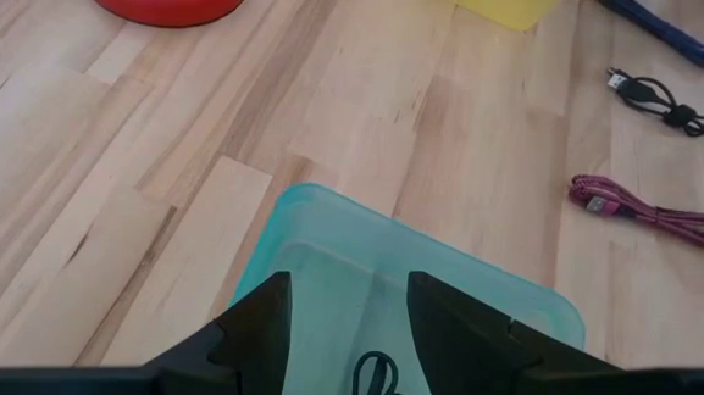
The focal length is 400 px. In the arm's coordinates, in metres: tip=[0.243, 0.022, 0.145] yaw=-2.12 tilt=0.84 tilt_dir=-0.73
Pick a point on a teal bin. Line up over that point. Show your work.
Teal bin: pixel (347, 250)
Where the gripper would land: (285, 364)
Error right in the image ≈ 0.039 m
Error up in the image ≈ 0.076 m
Image right, in the arm's axes = (cos(yaw), sin(yaw)) = (cos(-2.12), sin(-2.12)) = (-0.522, -0.853)
Image up, in the arm's axes = (-sin(yaw), cos(yaw)) = (0.853, -0.522)
Move = error right * image right + error up * image up = 0.039 * (-0.522, -0.853) + 0.076 * (0.853, -0.522) = (0.044, -0.073) m
Target = tip + move = (0.243, 0.022) + (0.044, -0.073) = (0.287, -0.051) m
Distance to move = sqrt(0.044^2 + (-0.073)^2) = 0.085 m
Lined up to begin with (within 0.02 m)? 0.085 >= 0.02, so no
